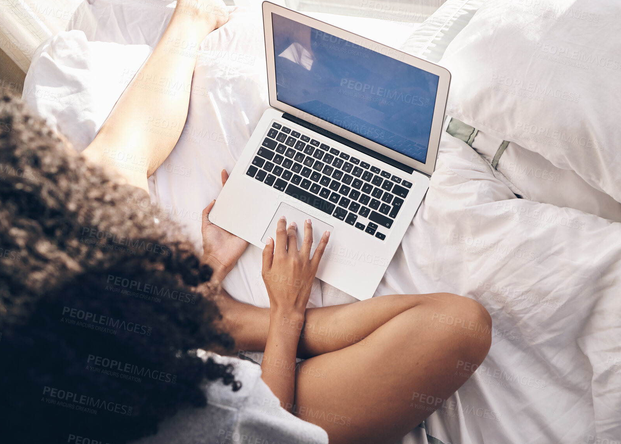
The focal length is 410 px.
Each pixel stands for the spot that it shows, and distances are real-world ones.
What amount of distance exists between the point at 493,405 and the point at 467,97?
612 mm

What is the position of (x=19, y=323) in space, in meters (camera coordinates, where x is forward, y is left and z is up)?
(0.54, 0.38, -0.13)

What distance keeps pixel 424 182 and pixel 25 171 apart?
0.73m

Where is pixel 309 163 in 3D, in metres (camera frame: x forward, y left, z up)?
(0.95, 0.00, 0.14)

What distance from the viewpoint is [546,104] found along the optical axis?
2.42ft

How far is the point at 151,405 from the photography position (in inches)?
23.3

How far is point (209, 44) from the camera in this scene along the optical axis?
45.4 inches

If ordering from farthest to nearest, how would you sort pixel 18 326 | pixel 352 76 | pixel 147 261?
1. pixel 352 76
2. pixel 147 261
3. pixel 18 326

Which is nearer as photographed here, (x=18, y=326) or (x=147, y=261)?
(x=18, y=326)

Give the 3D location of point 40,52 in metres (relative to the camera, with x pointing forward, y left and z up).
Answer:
(1.01, 0.67, 0.42)

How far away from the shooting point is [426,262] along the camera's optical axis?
88 centimetres

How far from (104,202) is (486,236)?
2.32ft

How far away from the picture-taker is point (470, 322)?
2.38 ft

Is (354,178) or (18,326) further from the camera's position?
(354,178)

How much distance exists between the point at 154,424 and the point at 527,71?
0.86m

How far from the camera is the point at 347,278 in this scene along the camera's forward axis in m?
0.90

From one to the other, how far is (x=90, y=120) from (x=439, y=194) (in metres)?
0.82

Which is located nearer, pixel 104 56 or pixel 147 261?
pixel 147 261

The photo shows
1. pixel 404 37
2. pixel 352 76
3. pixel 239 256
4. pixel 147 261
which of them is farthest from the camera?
pixel 404 37

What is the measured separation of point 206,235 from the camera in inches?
37.7

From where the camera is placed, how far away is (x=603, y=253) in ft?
2.44

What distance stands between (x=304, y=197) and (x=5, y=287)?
1.88 ft

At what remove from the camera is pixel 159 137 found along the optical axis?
0.98m
